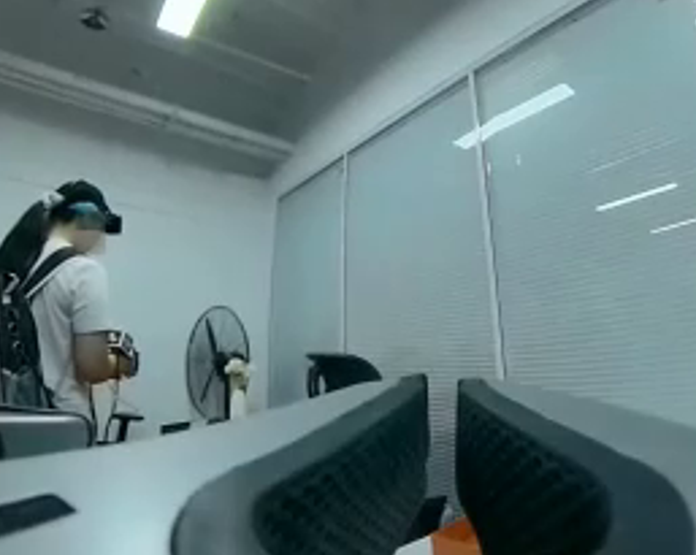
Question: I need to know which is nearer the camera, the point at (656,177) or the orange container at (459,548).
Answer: the orange container at (459,548)

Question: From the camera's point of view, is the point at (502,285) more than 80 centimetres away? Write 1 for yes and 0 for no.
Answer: 1

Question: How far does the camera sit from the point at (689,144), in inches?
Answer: 38.1 inches

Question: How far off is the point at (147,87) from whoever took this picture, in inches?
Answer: 132.4 inches

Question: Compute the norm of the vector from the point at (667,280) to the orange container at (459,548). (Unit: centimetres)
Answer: 96.3 centimetres

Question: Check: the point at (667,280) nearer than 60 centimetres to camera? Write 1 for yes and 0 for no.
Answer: 0

